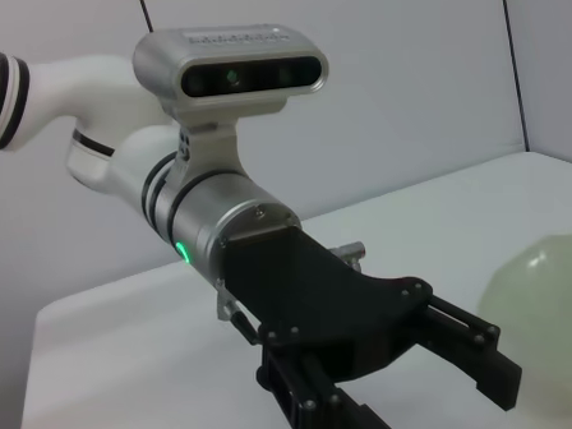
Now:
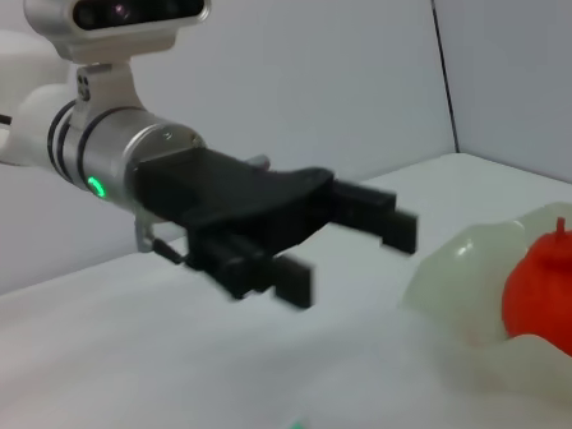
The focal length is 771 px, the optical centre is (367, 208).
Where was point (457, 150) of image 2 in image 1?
[527, 147]
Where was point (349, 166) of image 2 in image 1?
[416, 166]
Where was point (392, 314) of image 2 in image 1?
hidden
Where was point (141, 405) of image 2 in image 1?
[213, 416]
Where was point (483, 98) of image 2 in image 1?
[555, 96]
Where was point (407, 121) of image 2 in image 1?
[476, 120]
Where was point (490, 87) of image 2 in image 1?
[564, 84]
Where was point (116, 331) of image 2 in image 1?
[188, 337]
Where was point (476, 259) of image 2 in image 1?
[552, 272]
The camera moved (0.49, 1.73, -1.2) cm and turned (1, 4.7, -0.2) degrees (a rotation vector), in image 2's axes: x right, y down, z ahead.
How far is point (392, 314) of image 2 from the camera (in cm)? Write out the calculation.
In image 1: hidden, so can't triangulate
Estimated depth ≈ 60.0 cm
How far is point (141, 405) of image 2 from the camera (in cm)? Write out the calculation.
In image 1: (213, 416)
Lens distortion: small
Without the rotation = (213, 416) rotated by (-1, -4.7, 0.2) degrees = (144, 434)
Shift in y = 434 - 405 = 29 px
Pixels from centre = 434 - 208 = 226 px
Depth = (focal length * move down - pixels from centre * move ahead) / shift = (771 * 1.73 - 226 * (-1.2)) / 29 = (1333.83 - (-271.2)) / 29 = 1605.03 / 29 = 55.3 cm
